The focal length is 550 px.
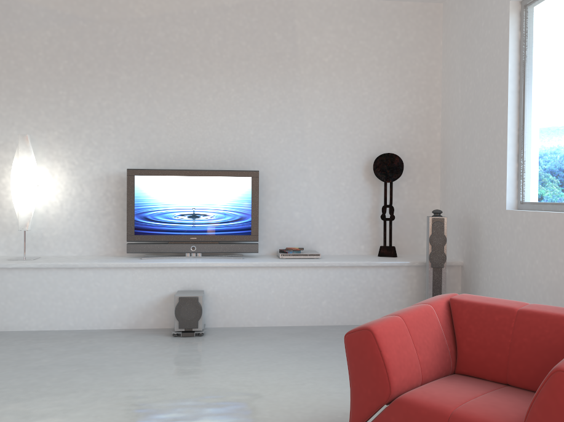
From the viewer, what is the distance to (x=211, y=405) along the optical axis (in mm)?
3387

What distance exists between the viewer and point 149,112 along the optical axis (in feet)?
19.2

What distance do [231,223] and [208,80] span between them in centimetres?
158

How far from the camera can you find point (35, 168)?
5.46 m

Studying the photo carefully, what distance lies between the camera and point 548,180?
430cm

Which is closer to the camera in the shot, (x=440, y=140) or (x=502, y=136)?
(x=502, y=136)

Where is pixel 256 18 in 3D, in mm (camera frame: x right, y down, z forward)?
(-274, -2105, 5937)

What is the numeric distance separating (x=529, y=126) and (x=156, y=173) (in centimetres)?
357

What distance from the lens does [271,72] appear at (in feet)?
19.6

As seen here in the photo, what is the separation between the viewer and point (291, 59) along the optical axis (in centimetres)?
599

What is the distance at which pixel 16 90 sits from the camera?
5.72 meters

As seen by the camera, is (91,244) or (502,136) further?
(91,244)

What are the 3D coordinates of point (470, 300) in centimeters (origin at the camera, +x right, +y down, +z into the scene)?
(105, 50, 302)

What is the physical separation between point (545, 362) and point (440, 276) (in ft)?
8.69

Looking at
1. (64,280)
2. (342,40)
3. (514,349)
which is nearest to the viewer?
(514,349)

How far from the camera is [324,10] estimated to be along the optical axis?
6.01 m

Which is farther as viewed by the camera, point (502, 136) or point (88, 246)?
point (88, 246)

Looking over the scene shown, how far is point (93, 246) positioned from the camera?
19.2 ft

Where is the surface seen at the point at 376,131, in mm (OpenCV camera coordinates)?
(1063, -898, 6101)

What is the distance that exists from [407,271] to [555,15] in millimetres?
2670

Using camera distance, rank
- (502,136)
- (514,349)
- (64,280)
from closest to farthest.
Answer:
(514,349) < (502,136) < (64,280)

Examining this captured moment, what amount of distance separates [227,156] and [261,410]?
323cm

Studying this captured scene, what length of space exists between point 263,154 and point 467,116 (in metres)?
2.16
